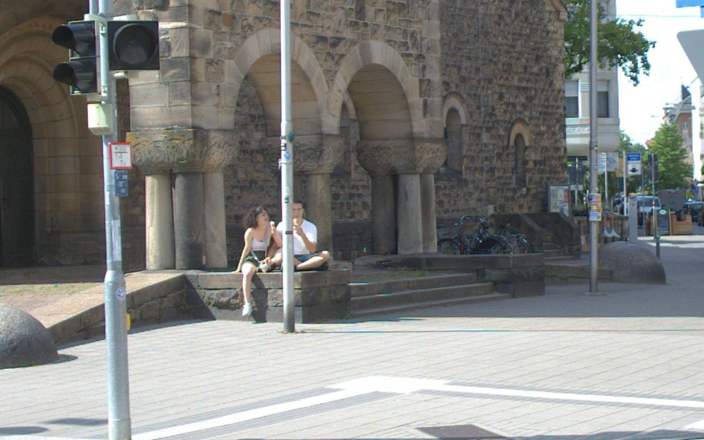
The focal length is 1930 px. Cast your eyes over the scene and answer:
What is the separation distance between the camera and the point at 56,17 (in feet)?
102

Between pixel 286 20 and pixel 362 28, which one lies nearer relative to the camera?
pixel 286 20

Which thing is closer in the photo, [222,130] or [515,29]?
[222,130]

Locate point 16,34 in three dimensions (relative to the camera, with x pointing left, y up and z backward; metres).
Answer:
(5.23, 2.87, -30.32)

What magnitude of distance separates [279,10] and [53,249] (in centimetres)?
766

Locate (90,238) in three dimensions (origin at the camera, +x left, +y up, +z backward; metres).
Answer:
(4.34, -0.30, -32.25)

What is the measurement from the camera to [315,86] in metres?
28.1

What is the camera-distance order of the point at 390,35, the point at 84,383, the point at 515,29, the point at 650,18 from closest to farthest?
the point at 84,383 → the point at 390,35 → the point at 515,29 → the point at 650,18

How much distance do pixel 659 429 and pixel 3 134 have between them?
58.2 ft

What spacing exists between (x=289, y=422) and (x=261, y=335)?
22.7 feet

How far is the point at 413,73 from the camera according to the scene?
3007 centimetres

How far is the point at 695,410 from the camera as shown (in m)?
15.9

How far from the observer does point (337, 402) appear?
16.6m

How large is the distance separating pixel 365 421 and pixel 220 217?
10643 mm

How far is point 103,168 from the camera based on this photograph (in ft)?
107

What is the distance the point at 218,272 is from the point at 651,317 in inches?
223

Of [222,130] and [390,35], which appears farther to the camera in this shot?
[390,35]

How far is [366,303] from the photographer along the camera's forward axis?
25361mm

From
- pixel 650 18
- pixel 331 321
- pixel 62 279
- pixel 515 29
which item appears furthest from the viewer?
pixel 650 18

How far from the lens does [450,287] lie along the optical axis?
91.6ft

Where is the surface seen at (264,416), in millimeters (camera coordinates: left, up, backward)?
(712, -1600, -15826)

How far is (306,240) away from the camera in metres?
22.9

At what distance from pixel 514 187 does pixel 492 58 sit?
3.37 meters
